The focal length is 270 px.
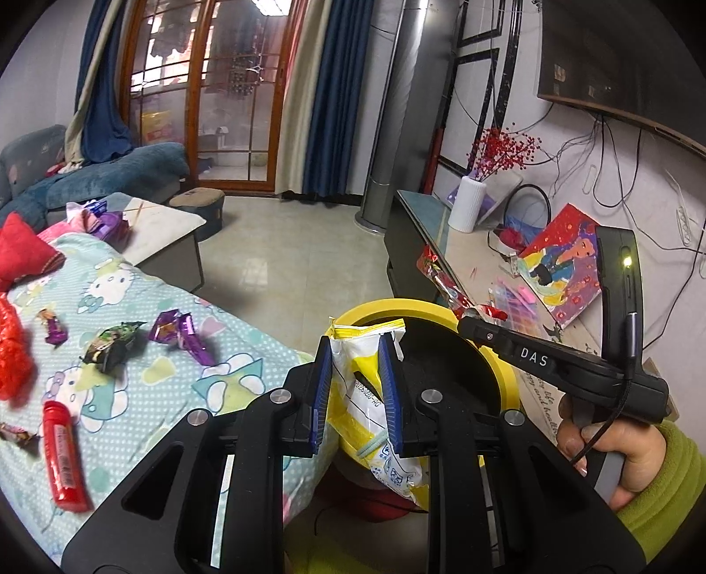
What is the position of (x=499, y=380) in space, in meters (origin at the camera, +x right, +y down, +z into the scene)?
(0.205, 0.138, 0.323)

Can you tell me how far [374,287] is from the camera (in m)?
1.32

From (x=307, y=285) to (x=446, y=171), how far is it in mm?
1121

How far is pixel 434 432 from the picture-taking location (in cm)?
6.5

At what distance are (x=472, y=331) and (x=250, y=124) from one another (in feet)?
7.63

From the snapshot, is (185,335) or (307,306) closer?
(185,335)

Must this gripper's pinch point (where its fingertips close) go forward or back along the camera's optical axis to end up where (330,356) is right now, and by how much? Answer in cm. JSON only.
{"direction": "back", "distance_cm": 2.3}

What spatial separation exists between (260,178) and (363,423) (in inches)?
93.98

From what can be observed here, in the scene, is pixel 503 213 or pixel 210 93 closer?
pixel 503 213

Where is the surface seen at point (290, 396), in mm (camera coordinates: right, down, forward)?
(-19, 35, 75)

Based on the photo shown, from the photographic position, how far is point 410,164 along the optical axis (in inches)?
63.04

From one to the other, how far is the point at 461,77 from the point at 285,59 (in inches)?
51.47

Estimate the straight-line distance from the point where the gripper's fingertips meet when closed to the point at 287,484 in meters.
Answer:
0.11

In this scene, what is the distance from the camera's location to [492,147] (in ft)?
2.56

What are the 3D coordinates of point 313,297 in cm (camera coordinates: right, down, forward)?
(-17.3, 7.0, 118.5)

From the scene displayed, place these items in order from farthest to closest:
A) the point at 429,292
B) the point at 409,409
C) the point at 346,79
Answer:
the point at 346,79
the point at 429,292
the point at 409,409

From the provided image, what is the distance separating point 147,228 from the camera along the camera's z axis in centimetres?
64.3

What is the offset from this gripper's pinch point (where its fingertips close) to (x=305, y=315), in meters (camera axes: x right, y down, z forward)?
(-0.193, 0.101, 0.956)

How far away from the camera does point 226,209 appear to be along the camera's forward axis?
177.9cm

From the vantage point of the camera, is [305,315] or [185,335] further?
[305,315]

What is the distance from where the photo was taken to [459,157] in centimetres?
139.2

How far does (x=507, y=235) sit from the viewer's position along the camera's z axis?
814mm

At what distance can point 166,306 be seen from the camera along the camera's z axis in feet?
0.82

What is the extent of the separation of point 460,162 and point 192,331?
1.59 metres

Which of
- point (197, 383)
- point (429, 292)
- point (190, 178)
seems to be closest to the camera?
point (197, 383)

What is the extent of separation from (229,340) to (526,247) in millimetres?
905

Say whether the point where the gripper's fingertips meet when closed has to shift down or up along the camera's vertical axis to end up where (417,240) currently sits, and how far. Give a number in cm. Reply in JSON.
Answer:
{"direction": "up", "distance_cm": 17.5}
